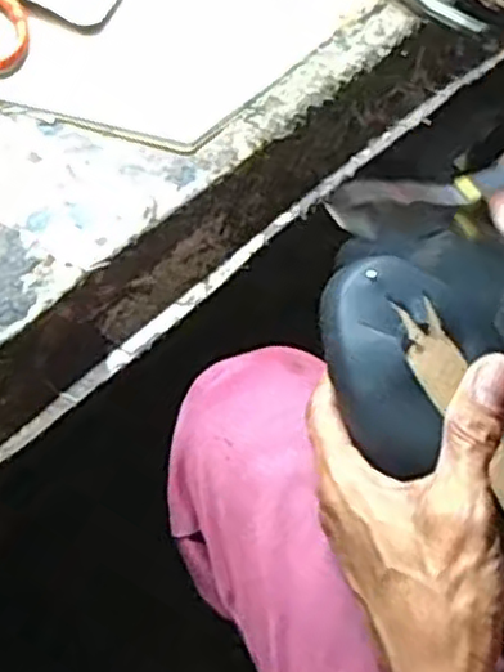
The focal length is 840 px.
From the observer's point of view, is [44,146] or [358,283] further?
[44,146]

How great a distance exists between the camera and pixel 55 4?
520mm

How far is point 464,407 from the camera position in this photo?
0.379 metres

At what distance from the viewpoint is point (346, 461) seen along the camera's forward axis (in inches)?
16.17

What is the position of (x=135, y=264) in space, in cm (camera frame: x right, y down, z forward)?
(-6.9, -4.3, 49.7)

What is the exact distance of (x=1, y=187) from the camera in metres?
0.479

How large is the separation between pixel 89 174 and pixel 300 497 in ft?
0.710

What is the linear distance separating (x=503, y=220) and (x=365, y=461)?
0.128 meters

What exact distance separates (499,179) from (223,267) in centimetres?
19.2

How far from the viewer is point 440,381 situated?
16.55 inches

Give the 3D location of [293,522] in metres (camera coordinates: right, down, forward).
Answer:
(0.021, 0.096, 0.462)

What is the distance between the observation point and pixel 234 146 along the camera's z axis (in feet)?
1.612

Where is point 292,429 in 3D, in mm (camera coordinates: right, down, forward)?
(22, 50, 479)

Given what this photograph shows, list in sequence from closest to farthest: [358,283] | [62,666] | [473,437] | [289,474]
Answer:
[473,437]
[358,283]
[289,474]
[62,666]

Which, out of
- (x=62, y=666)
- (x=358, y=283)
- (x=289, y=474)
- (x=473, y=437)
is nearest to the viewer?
(x=473, y=437)

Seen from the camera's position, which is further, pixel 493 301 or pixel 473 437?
pixel 493 301

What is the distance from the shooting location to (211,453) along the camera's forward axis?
1.608 feet

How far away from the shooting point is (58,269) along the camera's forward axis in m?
0.458

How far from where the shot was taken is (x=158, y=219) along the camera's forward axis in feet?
1.548

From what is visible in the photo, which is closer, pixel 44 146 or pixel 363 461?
pixel 363 461

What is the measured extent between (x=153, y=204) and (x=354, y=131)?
0.510ft

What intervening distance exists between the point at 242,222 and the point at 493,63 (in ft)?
0.716

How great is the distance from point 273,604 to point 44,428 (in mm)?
156
